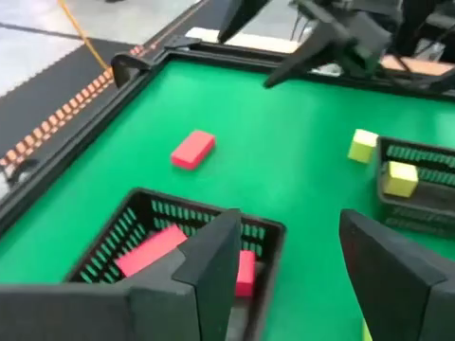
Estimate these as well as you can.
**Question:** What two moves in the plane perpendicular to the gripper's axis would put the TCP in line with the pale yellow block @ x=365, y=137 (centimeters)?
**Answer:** 13.3 cm to the right, then 4.3 cm down

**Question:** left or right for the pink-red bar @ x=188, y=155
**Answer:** left

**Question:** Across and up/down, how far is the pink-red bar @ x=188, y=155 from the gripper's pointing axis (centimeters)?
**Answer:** 10.7 cm to the left, then 6.0 cm down

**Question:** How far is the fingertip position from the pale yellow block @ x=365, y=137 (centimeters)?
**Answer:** roughly 35.0 cm

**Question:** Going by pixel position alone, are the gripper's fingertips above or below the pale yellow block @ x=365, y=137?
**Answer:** below

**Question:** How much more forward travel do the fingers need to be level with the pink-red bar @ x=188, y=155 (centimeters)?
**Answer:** roughly 29.0 cm

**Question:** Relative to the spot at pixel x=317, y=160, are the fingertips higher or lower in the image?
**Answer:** lower

